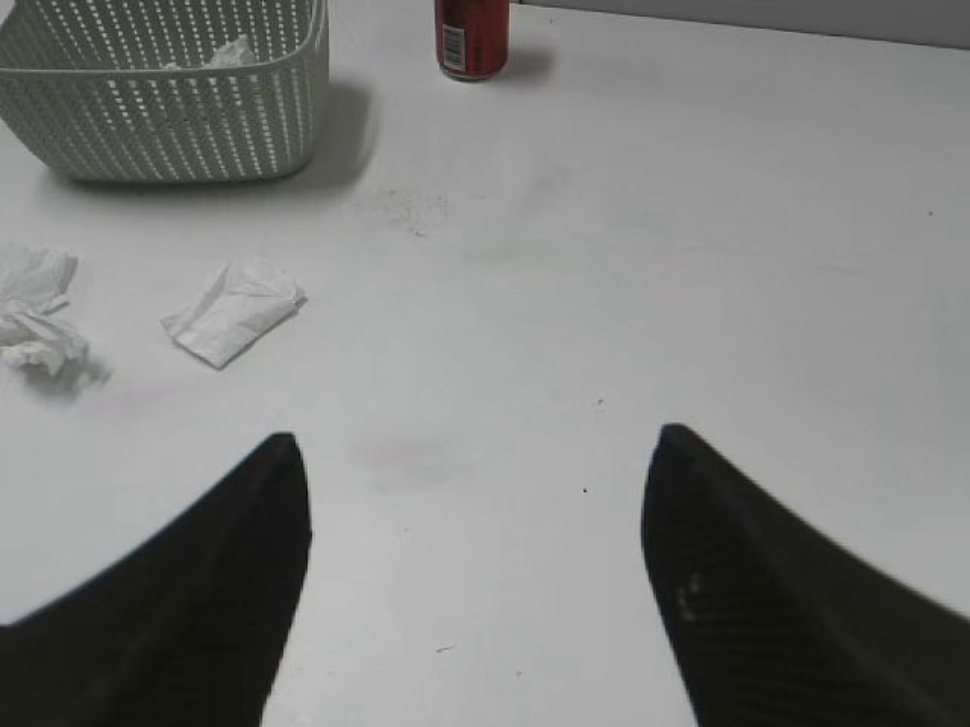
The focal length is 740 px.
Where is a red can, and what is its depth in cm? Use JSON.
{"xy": [473, 26], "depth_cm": 53.1}
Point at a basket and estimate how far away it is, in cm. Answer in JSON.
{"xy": [93, 102], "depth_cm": 42.1}
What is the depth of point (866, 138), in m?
0.521
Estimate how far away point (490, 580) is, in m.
0.329
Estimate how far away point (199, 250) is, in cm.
45.5
